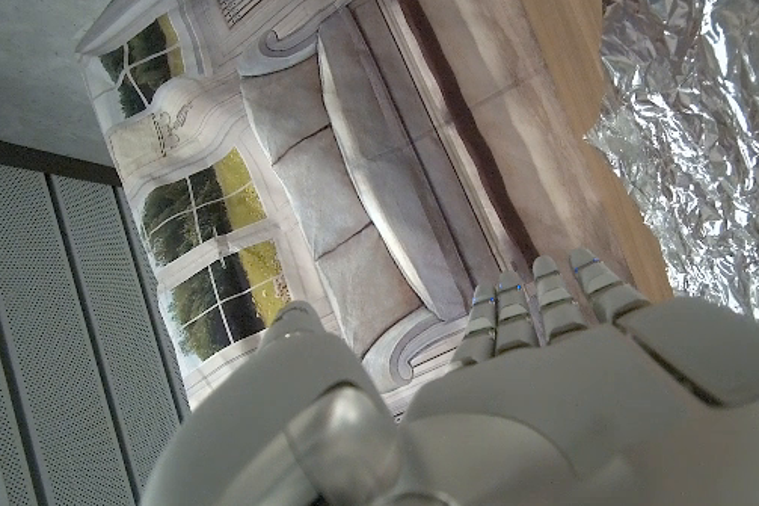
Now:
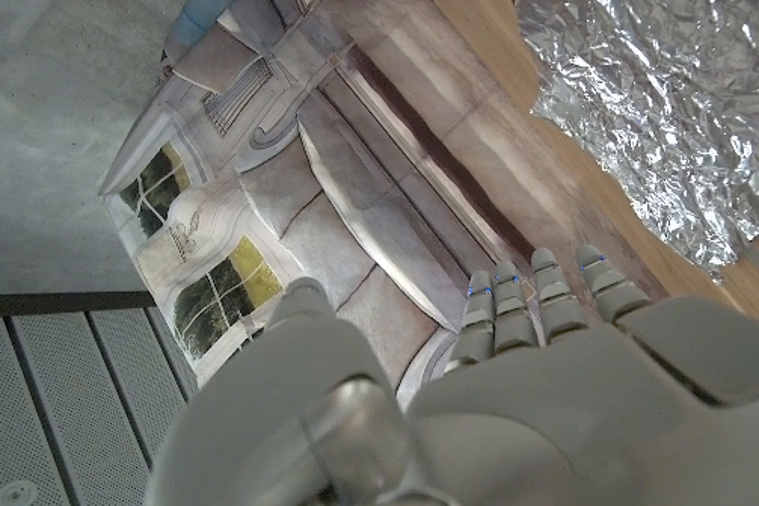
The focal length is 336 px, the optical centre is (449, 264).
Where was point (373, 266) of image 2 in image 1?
[368, 224]
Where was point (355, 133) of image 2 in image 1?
[379, 72]
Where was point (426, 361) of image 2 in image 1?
[401, 335]
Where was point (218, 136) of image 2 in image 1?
[224, 26]
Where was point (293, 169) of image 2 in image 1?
[302, 91]
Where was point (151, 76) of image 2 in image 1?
out of view
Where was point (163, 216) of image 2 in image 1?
[147, 99]
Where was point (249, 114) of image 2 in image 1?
[265, 11]
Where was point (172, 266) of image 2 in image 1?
[149, 158]
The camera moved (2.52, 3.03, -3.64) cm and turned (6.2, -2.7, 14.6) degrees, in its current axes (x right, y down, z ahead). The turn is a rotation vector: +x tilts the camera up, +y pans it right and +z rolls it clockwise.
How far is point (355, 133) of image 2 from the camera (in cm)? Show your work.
Match in image 1: (379, 72)
Lens distortion: small, but non-square pixels can throw off triangulation
Estimated depth ~ 70.8 cm
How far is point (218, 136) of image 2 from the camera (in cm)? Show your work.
Match in image 1: (224, 26)
Lens distortion: small, but non-square pixels can throw off triangulation
Estimated depth ~ 81.1 cm
